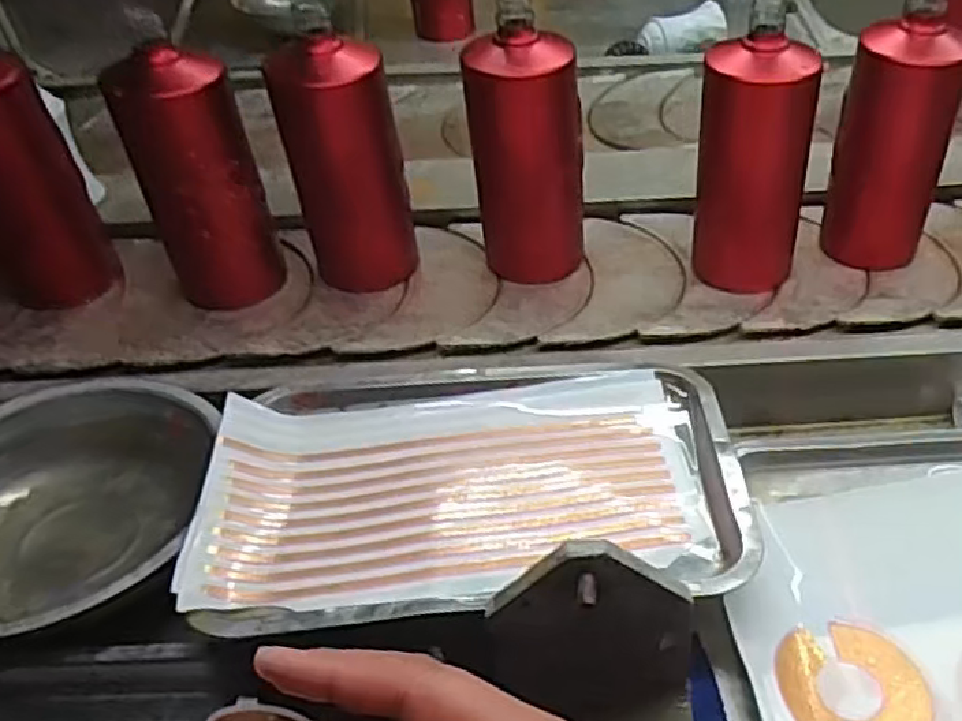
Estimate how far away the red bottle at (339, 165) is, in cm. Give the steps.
Edge pixels: (304, 0), (376, 292)
Real span ≈ 22.8 cm
Apparent span = √((376 - 304)² + (292 - 0)²) = 301 px
Focal length ≈ 870 px
Distance from the camera = focal length · real span / apparent span = 870 · 22.8 / 301 = 65.9 cm
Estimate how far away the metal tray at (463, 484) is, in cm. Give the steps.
Edge pixels: (177, 557), (752, 502)
Real span ≈ 33.7 cm
Apparent span = √((752 - 177)² + (557 - 502)²) = 578 px
Distance from the camera = focal length · real span / apparent span = 870 · 33.7 / 578 = 50.7 cm
